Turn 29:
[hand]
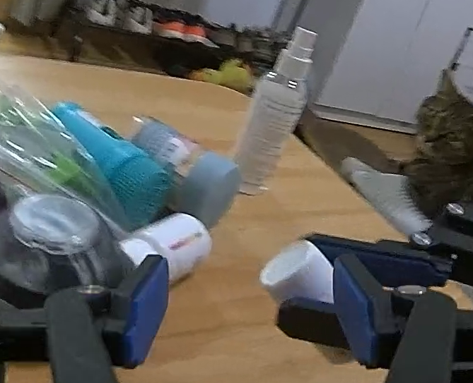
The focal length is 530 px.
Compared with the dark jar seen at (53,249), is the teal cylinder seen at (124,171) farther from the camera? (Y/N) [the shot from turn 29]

Y

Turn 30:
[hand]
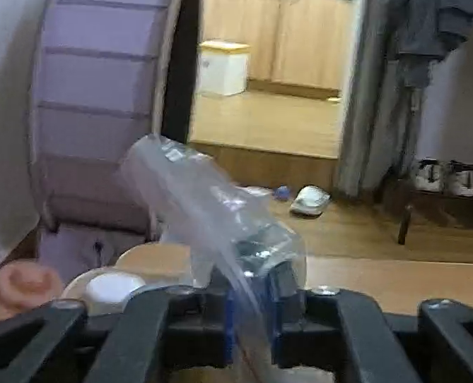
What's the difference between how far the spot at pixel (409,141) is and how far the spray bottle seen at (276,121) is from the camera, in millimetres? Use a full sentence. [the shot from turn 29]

The depth of the spot at pixel (409,141) exceeds that of the spray bottle seen at (276,121) by 2149 mm.

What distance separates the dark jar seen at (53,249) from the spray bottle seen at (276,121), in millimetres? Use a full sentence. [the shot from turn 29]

Going straight from the dark jar seen at (53,249) to the spray bottle seen at (276,121) covers 227 mm.

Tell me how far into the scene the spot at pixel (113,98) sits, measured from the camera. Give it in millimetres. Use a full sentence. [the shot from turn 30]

The depth at the spot at pixel (113,98) is 1017 mm.

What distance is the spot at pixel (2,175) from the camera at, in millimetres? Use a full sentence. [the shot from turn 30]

Looking through the camera, the spot at pixel (2,175) is about 1205 mm away.

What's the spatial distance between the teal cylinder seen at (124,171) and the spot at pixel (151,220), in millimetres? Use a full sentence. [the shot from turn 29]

The segment joining the teal cylinder seen at (124,171) and the spot at pixel (151,220) has a length of 42 mm.

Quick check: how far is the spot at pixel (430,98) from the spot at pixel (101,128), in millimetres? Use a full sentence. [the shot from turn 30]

Measured point to point, the spot at pixel (430,98) and the spot at pixel (101,128) are 1477 mm apart.

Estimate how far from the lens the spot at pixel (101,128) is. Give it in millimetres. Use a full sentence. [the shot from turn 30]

From where the picture was taken, the spot at pixel (101,128) is about 1034 mm away.

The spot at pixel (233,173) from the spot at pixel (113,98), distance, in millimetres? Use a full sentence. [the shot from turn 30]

Going straight from the spot at pixel (233,173) to the spot at pixel (113,98) covers 1240 mm.

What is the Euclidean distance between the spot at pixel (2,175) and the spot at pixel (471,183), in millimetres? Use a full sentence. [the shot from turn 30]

Going straight from the spot at pixel (2,175) to the spot at pixel (471,183) covers 1611 mm.

